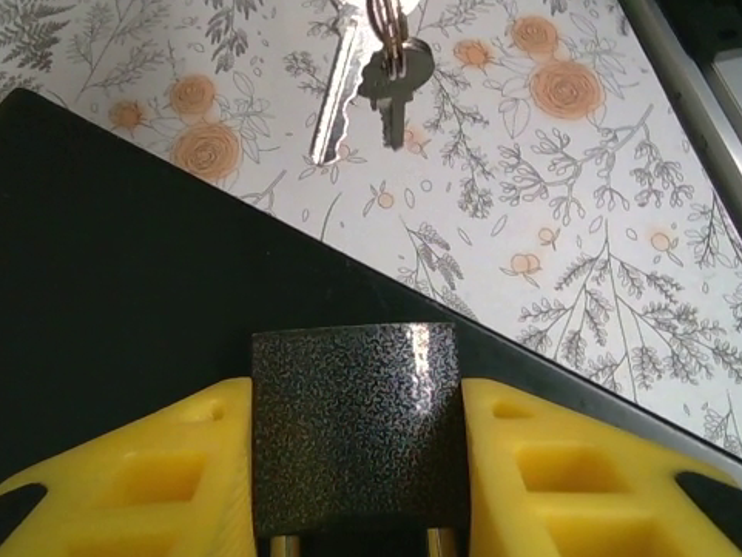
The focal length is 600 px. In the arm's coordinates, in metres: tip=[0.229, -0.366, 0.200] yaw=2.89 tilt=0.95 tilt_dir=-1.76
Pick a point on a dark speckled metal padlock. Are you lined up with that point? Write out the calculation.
Dark speckled metal padlock: at (358, 406)
Where the gripper would land if lowered straight down: (359, 412)
Error right in the picture: about 0.000 m
Error up in the picture: about -0.001 m
Picture right, in the arm's axes = (cos(yaw), sin(yaw)) = (cos(2.89), sin(2.89)) = (-0.969, 0.249)
Picture up, in the arm's axes = (-sin(yaw), cos(yaw)) = (-0.249, -0.969)
Move = error right * picture right + error up * picture up = 0.000 * (-0.969, 0.249) + (-0.001) * (-0.249, -0.969) = (0.000, 0.001) m
Goal = tip + move = (0.229, -0.366) + (0.000, 0.001) = (0.229, -0.365) m
Length of the move = sqrt(0.000^2 + 0.001^2) = 0.001 m
Lined up (within 0.02 m)? 0.001 < 0.02, so yes
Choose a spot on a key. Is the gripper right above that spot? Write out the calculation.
Key: at (389, 94)
Where the gripper would land if lowered straight down: (359, 412)
Error right in the picture: about 0.007 m
Error up in the picture: about 0.053 m
Picture right, in the arm's axes = (cos(yaw), sin(yaw)) = (cos(2.89), sin(2.89)) = (-0.969, 0.249)
Picture up, in the arm's axes = (-sin(yaw), cos(yaw)) = (-0.249, -0.969)
Move = error right * picture right + error up * picture up = 0.007 * (-0.969, 0.249) + 0.053 * (-0.249, -0.969) = (-0.020, -0.050) m
Goal = tip + move = (0.229, -0.366) + (-0.020, -0.050) = (0.209, -0.416) m
Length of the move = sqrt((-0.020)^2 + (-0.050)^2) = 0.054 m
Lined up (within 0.02 m)? 0.054 >= 0.02, so no
